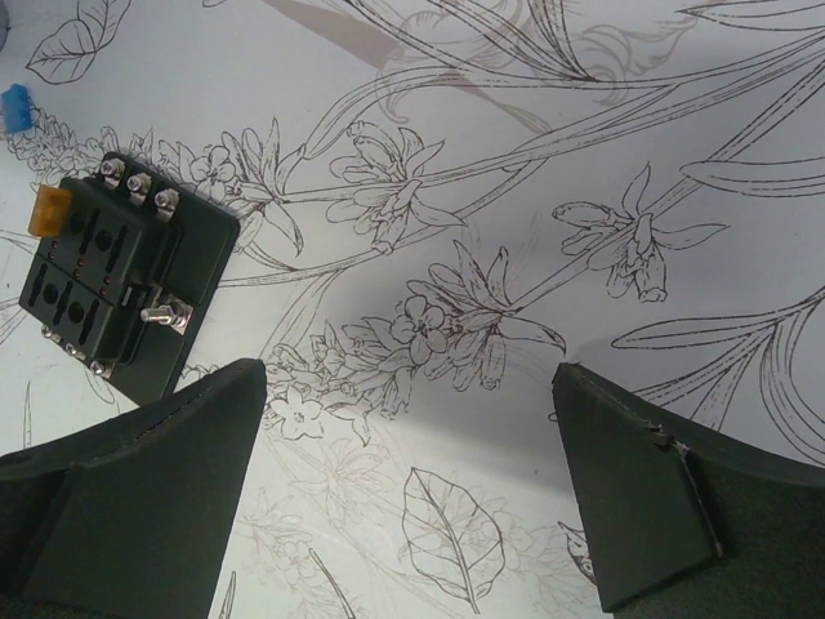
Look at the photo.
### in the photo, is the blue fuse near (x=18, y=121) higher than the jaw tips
yes

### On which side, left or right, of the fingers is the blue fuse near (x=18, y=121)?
left

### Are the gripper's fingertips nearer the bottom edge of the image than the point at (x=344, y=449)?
no

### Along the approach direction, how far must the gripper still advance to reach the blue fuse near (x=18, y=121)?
approximately 4.9 inches

